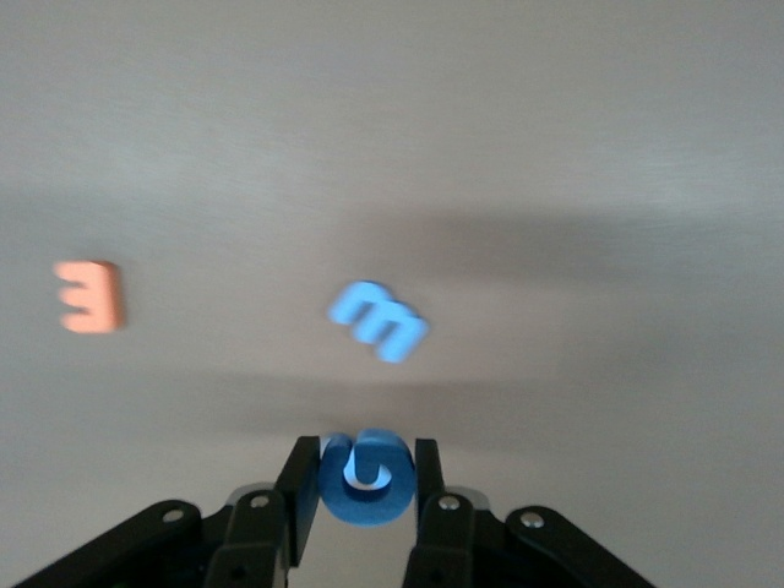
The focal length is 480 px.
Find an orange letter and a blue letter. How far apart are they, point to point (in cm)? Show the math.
Orange letter: at (91, 297), depth ≈ 21.0 cm
Blue letter: at (364, 479), depth ≈ 14.6 cm
Difference across the image ≈ 13.8 cm
Depth difference = 21.0 - 14.6 = 6.4 cm
Total distance = √(difference across the image² + depth difference²) = √(13.8² + 6.4²) = 15.2 cm
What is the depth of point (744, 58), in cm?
19.5
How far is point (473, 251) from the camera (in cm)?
21.0
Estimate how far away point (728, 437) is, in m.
0.225
